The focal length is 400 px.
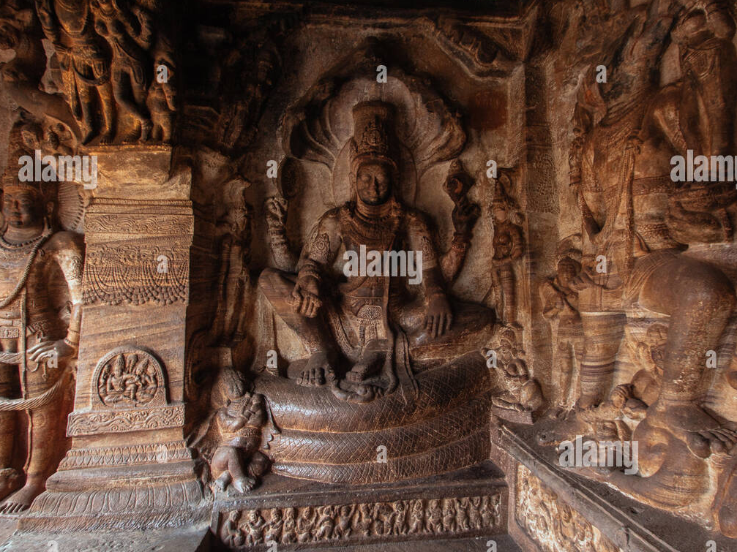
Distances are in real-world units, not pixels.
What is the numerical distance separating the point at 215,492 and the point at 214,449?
38cm

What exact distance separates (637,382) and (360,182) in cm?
301

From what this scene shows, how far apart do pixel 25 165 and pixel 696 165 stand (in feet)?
17.8

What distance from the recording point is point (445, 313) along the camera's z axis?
392cm

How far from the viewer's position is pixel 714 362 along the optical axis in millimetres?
2228

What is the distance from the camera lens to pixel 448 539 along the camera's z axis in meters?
3.23

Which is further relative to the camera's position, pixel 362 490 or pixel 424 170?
pixel 424 170

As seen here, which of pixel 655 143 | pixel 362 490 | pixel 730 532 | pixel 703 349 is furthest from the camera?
pixel 362 490

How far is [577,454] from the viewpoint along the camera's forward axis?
2.89 m

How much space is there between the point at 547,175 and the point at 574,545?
3.23 metres

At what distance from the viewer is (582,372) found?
3126 millimetres

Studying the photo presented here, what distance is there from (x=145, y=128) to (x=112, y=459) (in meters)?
2.76

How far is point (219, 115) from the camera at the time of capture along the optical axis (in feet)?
12.7

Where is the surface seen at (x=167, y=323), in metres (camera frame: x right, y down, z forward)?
(-1.74, 0.42, 3.56)

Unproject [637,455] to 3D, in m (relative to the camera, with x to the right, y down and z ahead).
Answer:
(1.73, 1.16, 2.47)

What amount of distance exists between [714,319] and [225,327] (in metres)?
3.80

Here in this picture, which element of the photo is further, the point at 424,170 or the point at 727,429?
the point at 424,170

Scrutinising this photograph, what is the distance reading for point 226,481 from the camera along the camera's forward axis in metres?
3.23

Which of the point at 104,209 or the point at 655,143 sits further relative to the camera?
the point at 104,209

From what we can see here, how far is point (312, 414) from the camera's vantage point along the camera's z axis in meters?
3.44

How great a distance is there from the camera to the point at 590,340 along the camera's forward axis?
3084 mm

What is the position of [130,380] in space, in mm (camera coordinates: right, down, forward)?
(-1994, 889, 3420)

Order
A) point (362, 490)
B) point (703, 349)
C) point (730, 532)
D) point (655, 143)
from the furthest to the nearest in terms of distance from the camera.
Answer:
1. point (362, 490)
2. point (655, 143)
3. point (703, 349)
4. point (730, 532)
